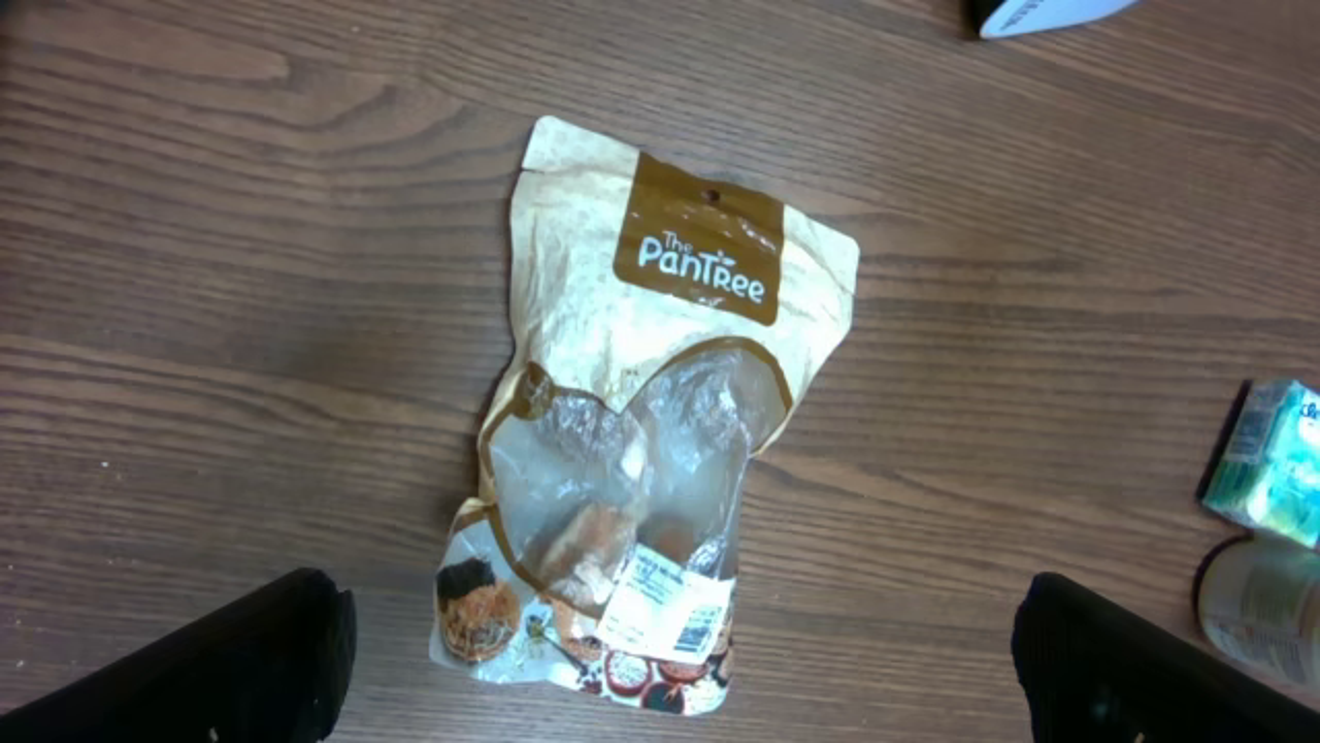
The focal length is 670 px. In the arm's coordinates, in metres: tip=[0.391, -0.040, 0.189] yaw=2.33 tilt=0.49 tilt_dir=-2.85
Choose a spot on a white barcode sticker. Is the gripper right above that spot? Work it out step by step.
White barcode sticker: pixel (667, 607)
Spot straight below the gripper: (555, 447)
Gap right in the image ≈ 0.044 m
Gap up in the image ≈ -0.064 m
Image right, in the arm's axes = (cos(yaw), sin(yaw)) = (cos(2.33), sin(2.33)) = (-0.688, 0.725)
Image up, in the arm's axes = (-sin(yaw), cos(yaw)) = (-0.725, -0.688)
Move = gap right × image right + gap up × image up = 0.044 × (-0.688, 0.725) + (-0.064) × (-0.725, -0.688) = (0.016, 0.076) m
Target = tip + move = (0.391, -0.040) + (0.016, 0.076) = (0.407, 0.036) m
Distance to move = √(0.016² + 0.076²) = 0.078 m
Lined up (within 0.02 m)? 0.078 ≥ 0.02, so no
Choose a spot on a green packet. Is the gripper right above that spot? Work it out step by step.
Green packet: pixel (1263, 494)
Spot straight below the gripper: (555, 447)
Gap right in the image ≈ 0.359 m
Gap up in the image ≈ -0.031 m
Image right, in the arm's axes = (cos(yaw), sin(yaw)) = (cos(2.33), sin(2.33)) = (-0.688, 0.725)
Image up, in the arm's axes = (-sin(yaw), cos(yaw)) = (-0.725, -0.688)
Move = gap right × image right + gap up × image up = 0.359 × (-0.688, 0.725) + (-0.031) × (-0.725, -0.688) = (-0.225, 0.282) m
Target = tip + move = (0.391, -0.040) + (-0.225, 0.282) = (0.166, 0.242) m
Distance to move = √((-0.225)² + 0.282²) = 0.361 m
Lined up (within 0.02 m)? 0.361 ≥ 0.02, so no
